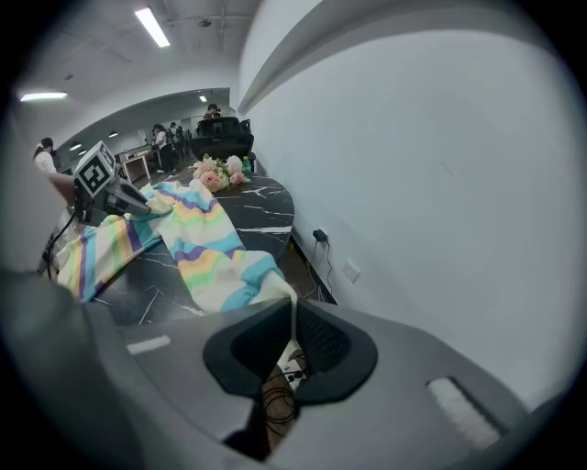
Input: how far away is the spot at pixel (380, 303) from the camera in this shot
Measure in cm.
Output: Looks like 48.3 centimeters.
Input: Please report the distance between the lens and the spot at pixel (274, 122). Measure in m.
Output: The spot at pixel (274, 122) sits about 1.108 meters away.
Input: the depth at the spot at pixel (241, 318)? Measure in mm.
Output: Roughly 68 millimeters.
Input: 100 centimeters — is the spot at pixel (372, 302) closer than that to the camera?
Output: Yes.
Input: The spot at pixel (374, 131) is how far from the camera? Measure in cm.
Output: 36.3 centimeters.
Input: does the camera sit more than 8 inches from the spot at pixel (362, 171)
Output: Yes.
